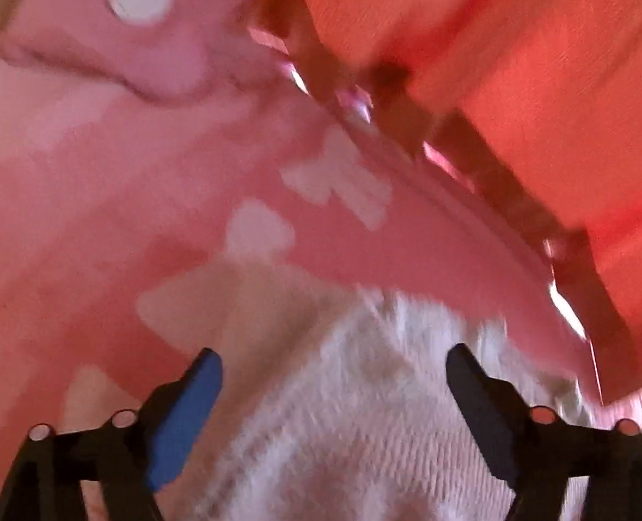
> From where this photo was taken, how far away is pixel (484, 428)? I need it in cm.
7.7
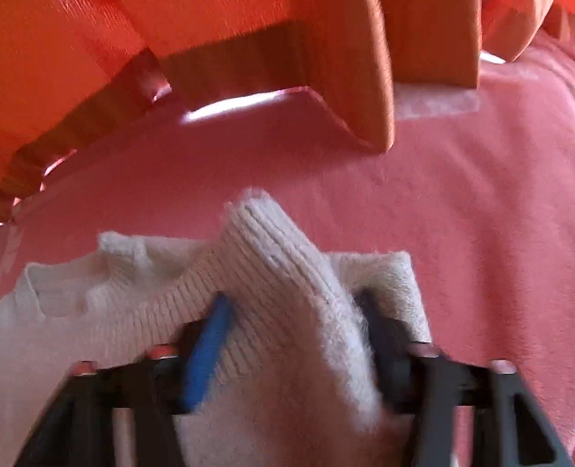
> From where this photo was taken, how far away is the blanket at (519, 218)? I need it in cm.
11.8
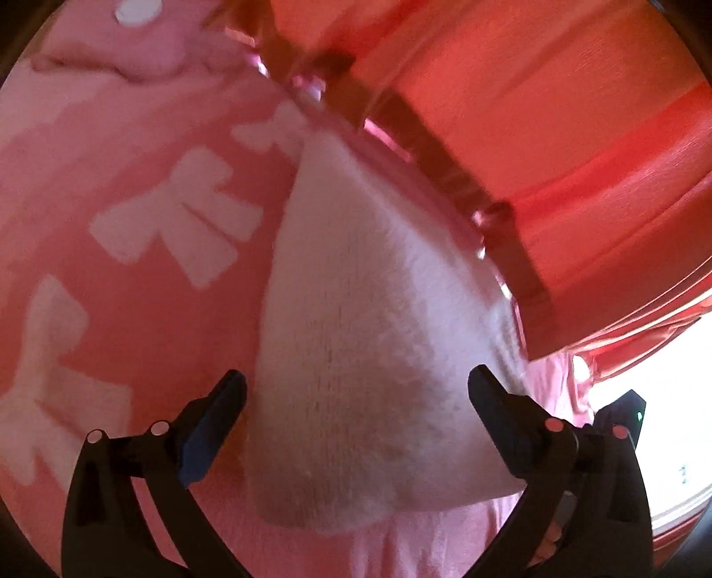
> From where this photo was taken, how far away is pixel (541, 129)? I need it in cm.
22.2
